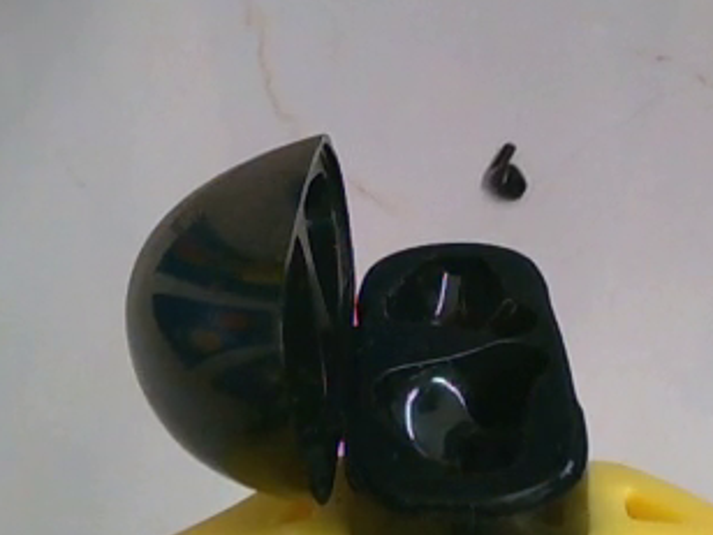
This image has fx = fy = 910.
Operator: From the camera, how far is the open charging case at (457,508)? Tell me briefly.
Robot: 70 millimetres or so.
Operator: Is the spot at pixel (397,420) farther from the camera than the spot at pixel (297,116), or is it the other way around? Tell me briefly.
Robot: The spot at pixel (297,116).
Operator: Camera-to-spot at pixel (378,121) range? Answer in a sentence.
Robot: I'd say 425 millimetres.
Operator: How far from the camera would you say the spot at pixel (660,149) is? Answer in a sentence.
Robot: The spot at pixel (660,149) sits about 410 millimetres away.
